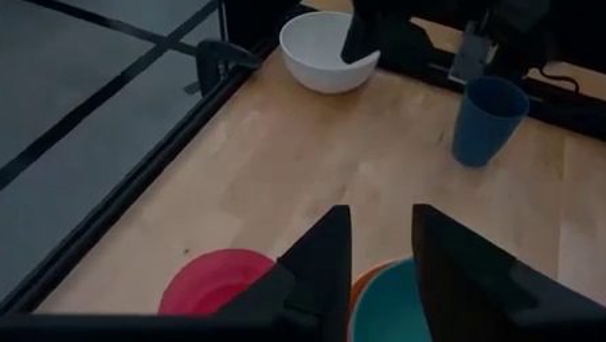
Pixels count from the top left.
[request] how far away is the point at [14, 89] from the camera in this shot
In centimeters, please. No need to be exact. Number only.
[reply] 186
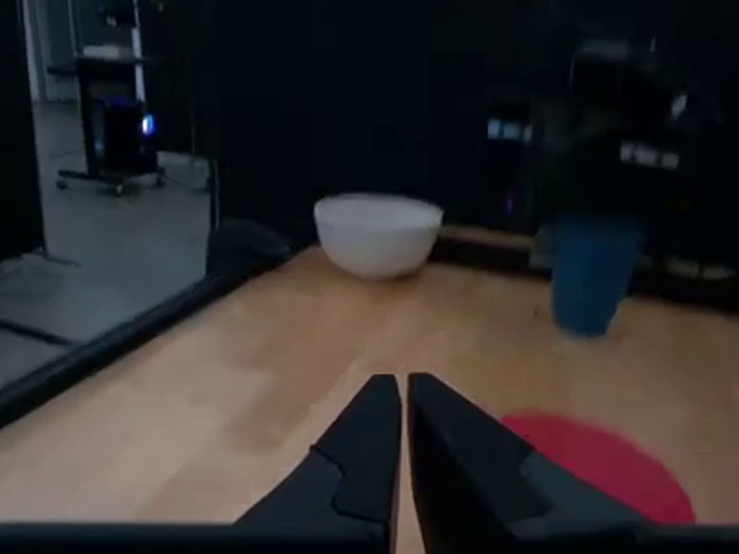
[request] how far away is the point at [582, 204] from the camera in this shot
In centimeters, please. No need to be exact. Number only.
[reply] 57
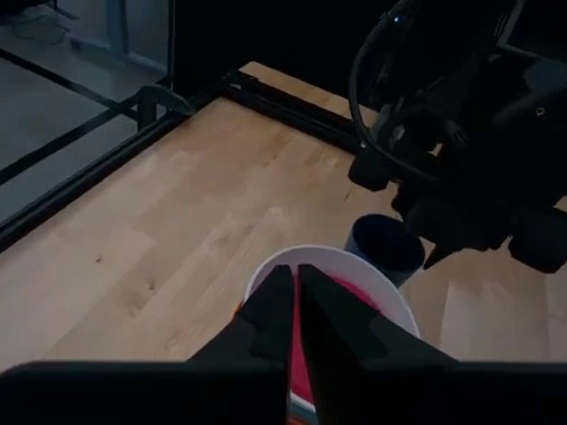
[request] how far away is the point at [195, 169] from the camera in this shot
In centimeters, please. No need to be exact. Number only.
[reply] 57
